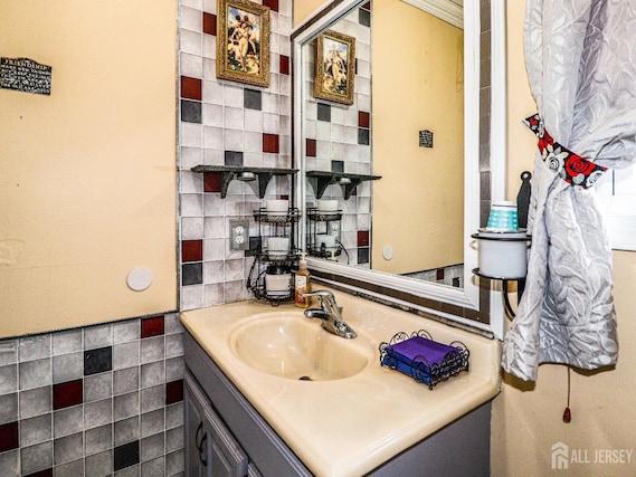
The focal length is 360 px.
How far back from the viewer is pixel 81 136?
1201 millimetres

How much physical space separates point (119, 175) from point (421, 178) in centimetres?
105

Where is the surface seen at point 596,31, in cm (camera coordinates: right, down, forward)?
(51, -38, 66)

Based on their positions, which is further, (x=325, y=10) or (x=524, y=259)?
(x=325, y=10)

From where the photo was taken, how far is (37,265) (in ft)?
3.77

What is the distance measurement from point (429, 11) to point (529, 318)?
95 centimetres

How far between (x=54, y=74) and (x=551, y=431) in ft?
5.62

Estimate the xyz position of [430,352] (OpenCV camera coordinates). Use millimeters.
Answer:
(276, 279, 882)

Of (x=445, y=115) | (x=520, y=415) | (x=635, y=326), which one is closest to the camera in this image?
(x=635, y=326)

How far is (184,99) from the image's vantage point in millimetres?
1382

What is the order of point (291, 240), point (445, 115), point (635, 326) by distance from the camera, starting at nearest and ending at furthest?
1. point (635, 326)
2. point (445, 115)
3. point (291, 240)

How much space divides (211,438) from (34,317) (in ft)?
2.29

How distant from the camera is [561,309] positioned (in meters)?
0.69

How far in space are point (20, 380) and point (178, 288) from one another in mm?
549

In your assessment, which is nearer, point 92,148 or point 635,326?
point 635,326

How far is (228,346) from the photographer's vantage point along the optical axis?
3.55 feet

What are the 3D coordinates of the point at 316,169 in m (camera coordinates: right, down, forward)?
(-0.01, -0.31, 1.59)

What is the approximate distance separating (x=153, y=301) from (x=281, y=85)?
1075 mm

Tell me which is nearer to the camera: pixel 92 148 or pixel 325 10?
pixel 92 148

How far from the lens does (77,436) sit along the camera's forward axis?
122 cm

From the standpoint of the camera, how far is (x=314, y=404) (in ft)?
2.49

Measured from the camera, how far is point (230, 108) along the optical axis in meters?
1.48

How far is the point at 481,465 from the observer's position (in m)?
0.87
